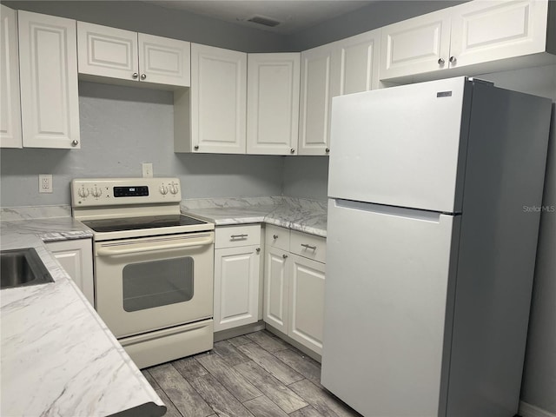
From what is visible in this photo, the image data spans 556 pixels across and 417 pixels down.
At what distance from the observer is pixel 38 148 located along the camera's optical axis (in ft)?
8.71

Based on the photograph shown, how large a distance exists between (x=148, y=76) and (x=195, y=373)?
187cm

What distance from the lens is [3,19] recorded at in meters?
2.19

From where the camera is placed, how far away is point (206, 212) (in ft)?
10.3

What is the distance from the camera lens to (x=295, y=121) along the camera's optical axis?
3.11m

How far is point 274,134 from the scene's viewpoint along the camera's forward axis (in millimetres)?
3150

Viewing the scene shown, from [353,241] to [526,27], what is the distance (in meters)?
1.19

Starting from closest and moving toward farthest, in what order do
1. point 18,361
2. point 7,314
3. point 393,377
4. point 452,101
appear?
point 18,361 < point 7,314 < point 452,101 < point 393,377

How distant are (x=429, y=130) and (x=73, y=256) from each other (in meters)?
1.87

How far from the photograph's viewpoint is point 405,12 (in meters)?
2.75

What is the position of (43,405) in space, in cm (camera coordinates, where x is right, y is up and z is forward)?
(-40, -34, 73)

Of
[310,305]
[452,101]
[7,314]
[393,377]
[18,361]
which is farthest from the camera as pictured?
[310,305]

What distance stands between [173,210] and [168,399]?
51.8 inches

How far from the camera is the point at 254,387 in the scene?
2408 millimetres

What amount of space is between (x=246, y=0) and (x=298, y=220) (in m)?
1.51

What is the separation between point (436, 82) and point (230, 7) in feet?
6.19

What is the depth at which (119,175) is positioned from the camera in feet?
9.71

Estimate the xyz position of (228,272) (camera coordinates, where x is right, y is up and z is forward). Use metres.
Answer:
(-0.34, -0.43, 2.88)

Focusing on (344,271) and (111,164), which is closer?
(344,271)

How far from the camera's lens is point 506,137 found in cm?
178

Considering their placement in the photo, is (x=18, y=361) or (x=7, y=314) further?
(x=7, y=314)

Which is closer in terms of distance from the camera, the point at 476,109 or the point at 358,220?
the point at 476,109

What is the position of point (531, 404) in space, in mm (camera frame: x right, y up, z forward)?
(1289, -997, 2168)
